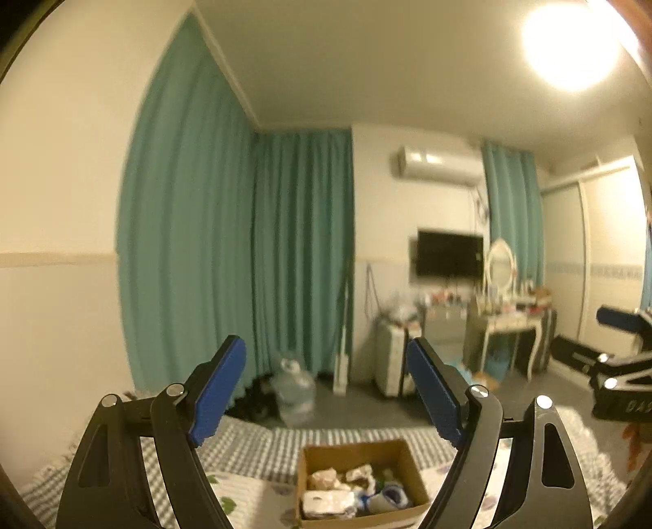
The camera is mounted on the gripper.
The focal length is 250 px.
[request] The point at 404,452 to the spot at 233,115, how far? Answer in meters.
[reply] 2.13 metres
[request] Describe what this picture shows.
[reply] A wide-angle view of a bedroom shows dark gripper jaws in front of an open box of items on a bed, with curtains, a wall-mounted screen, an air conditioner and a dressing table beyond.
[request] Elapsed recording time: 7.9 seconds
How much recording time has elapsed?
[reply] 7.9 seconds
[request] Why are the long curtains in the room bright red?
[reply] The curtains are actually teal, not bright red.
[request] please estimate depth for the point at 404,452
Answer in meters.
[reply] 0.41 metres
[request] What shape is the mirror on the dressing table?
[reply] The mirror is oval.
